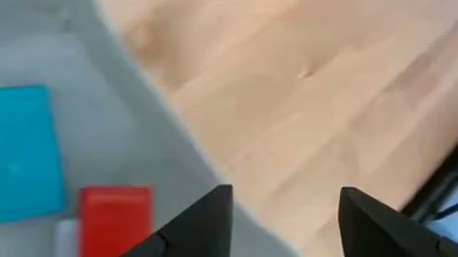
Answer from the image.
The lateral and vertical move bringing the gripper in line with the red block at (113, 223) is 76 millimetres to the left and 48 millimetres down.
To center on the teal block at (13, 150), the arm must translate left.
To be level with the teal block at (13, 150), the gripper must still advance 66 millimetres.
